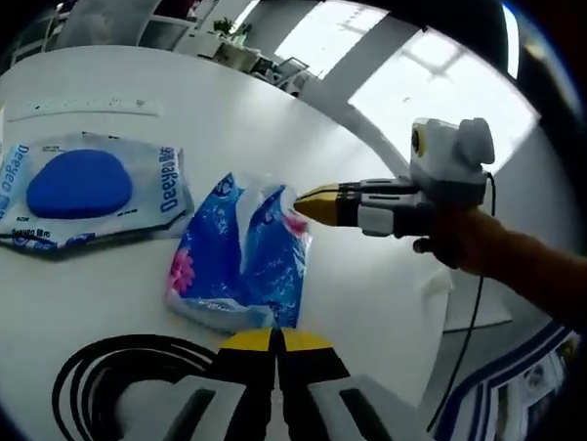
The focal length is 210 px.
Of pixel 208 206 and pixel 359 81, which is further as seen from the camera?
pixel 359 81

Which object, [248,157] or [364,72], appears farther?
[364,72]

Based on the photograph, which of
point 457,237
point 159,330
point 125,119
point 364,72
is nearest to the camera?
point 159,330

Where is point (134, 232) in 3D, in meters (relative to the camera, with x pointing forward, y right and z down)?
(0.129, -0.127, 0.008)

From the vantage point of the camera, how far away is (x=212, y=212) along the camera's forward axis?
0.523 ft

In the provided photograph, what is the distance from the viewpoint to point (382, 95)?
2.02 m

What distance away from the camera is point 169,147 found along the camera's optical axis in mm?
197

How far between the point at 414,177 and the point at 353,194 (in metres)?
0.07

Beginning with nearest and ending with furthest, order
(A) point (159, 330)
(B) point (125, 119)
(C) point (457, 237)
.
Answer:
(A) point (159, 330)
(C) point (457, 237)
(B) point (125, 119)

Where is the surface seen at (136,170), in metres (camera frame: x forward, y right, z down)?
(0.156, -0.153, -0.051)

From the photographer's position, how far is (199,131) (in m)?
0.25

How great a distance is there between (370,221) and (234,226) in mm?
112

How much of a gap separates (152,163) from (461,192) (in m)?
0.28

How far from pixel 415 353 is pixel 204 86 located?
646 mm

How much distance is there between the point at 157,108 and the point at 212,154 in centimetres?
13.4

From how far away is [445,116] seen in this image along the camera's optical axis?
62.01 inches

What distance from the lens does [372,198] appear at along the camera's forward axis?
0.17 meters

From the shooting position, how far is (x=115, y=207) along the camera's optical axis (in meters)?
0.12

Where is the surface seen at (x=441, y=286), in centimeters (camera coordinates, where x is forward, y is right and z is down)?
(42.3, 39.5, 16.7)

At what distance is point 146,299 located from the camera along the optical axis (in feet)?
0.36

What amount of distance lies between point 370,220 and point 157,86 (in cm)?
41.0

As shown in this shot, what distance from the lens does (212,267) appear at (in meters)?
0.14

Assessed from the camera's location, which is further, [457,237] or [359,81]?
[359,81]
